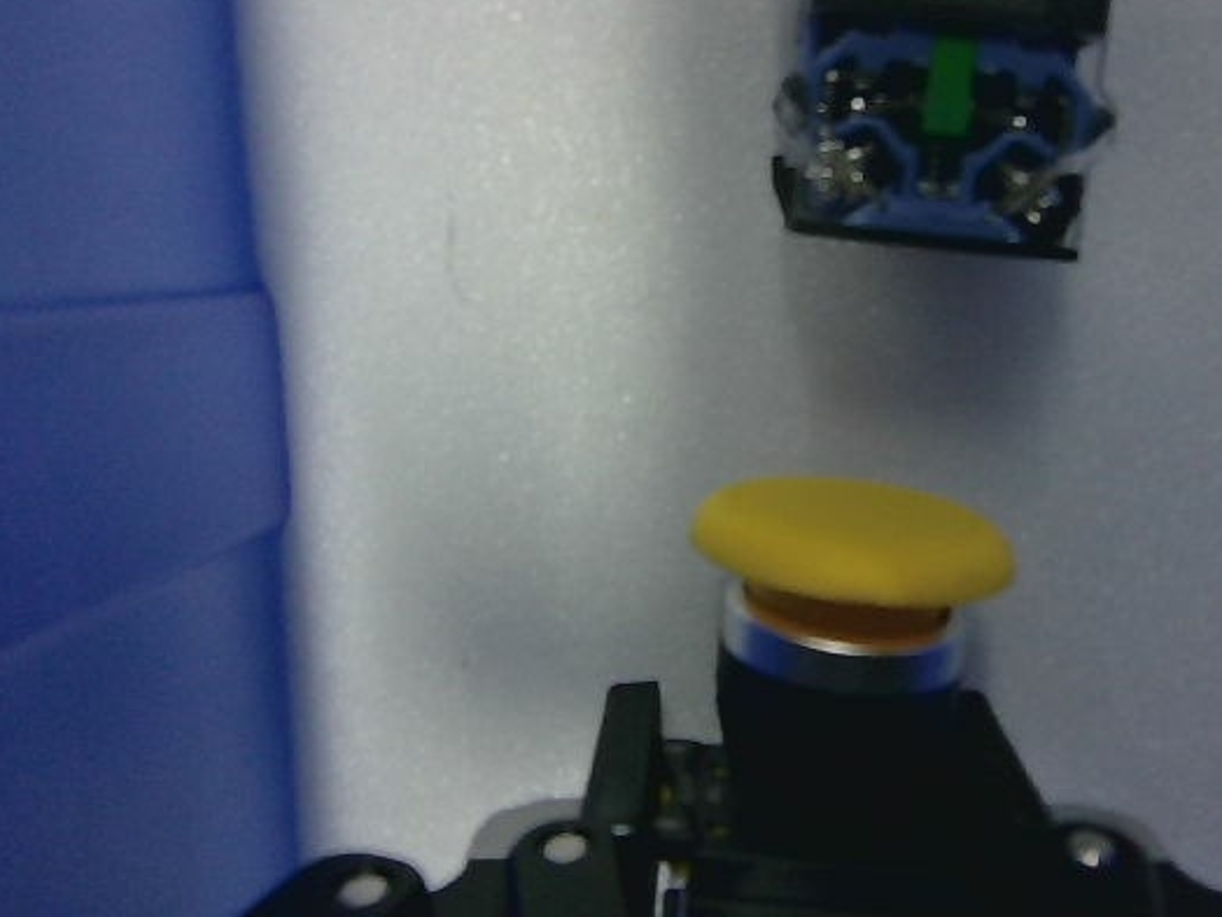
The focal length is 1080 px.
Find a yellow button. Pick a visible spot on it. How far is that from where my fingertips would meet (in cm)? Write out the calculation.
Where the fingertips would meet: at (812, 749), depth ≈ 16.0 cm
Yellow button: at (819, 537), depth ≈ 13.4 cm
Forward = object depth - fingertip depth = 13.4 - 16.0 = -2.6 cm
Right of the fingertips ≈ -0.1 cm
Down from the fingertips ≈ -3.6 cm
Straight-line distance = √(forward² + right² + down²) = √((-2.6)² + (-0.1)² + (-3.6)²) = 4.4 cm
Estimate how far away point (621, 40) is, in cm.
15.3
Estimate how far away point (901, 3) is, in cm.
11.9
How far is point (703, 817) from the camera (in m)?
0.123
